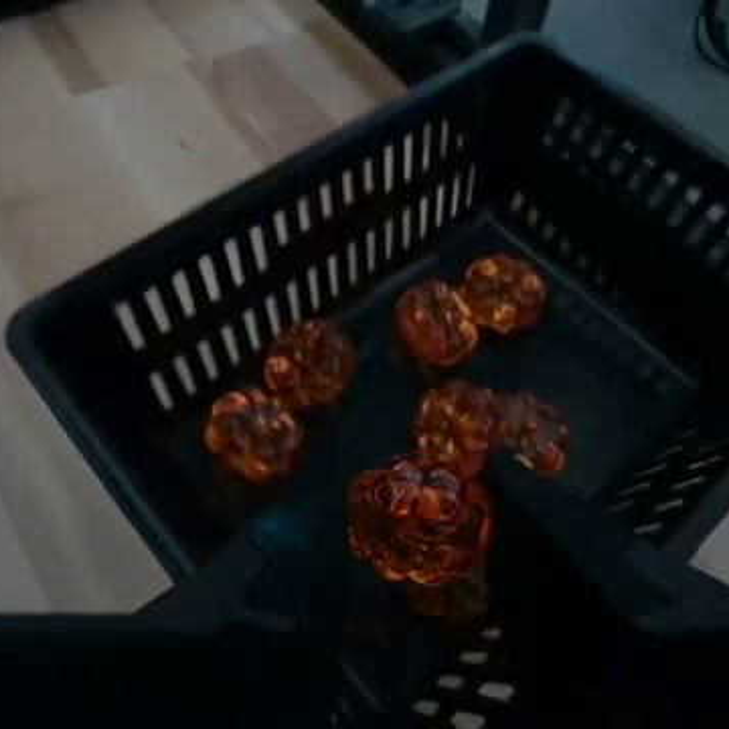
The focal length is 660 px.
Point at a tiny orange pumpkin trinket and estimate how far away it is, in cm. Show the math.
Pixel: (254, 432)
Opposite edges: (211, 412), (296, 455)
Size in pixels = √((296 − 211)² + (455 − 412)²) = 95 px
Physical size ≈ 2.3 cm
Depth = focal length × physical size / size in pixels = 660 × 2.3 / 95 = 16.0 cm
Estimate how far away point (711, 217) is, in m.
0.161
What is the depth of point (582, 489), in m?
0.167
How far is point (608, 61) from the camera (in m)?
1.595
